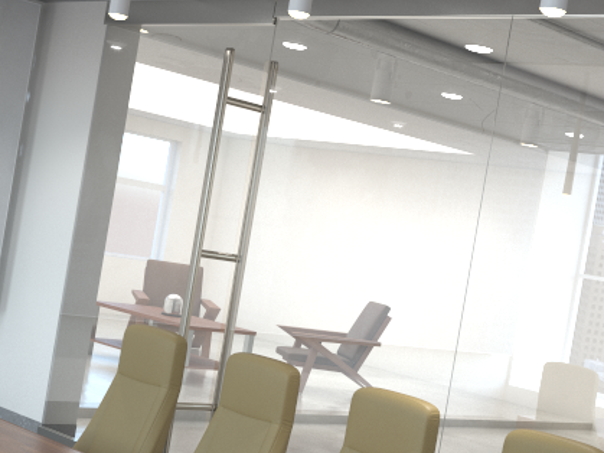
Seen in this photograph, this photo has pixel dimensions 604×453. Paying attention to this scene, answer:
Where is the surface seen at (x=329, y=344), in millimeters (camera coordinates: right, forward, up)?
(169, 7785, -717)

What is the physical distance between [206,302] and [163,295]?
49cm

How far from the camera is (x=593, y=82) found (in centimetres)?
660

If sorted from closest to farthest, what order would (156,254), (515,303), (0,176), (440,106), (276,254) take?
1. (515,303)
2. (440,106)
3. (276,254)
4. (156,254)
5. (0,176)

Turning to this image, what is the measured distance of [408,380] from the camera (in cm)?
727

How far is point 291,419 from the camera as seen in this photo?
17.9ft

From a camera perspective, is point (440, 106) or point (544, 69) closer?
point (544, 69)

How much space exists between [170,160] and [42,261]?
1.76 meters

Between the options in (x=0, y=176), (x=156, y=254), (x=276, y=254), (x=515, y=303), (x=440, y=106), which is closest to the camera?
(x=515, y=303)

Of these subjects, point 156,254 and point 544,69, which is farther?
point 156,254

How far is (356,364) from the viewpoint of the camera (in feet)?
24.9

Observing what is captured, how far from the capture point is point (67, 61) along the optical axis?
1044cm

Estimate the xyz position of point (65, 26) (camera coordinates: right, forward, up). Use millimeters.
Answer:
(-1879, 10512, 1592)

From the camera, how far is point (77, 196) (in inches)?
397

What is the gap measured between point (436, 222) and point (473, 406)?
1.08 metres

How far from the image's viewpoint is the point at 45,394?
33.0ft

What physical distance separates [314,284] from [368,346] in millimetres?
619

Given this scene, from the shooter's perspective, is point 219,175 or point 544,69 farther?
point 219,175

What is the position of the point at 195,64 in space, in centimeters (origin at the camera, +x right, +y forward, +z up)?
(-74, 913, 114)

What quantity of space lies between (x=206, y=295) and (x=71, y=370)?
5.43ft

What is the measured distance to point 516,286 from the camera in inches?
267

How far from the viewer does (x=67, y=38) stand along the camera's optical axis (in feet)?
34.4

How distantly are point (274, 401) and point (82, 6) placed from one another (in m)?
5.73
